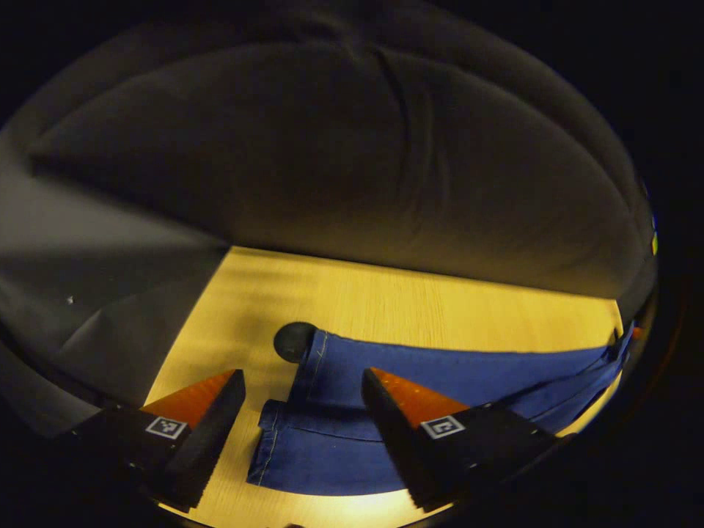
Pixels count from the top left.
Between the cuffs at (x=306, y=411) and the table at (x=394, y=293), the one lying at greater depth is the table.
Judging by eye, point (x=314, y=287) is 36 centimeters from the camera.
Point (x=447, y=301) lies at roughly 37 centimeters from the camera.
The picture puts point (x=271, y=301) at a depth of 34 centimeters.
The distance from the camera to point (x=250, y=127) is 16 centimeters.
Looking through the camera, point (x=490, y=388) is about 25 centimeters away.
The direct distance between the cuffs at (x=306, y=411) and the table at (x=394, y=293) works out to 23 centimeters.
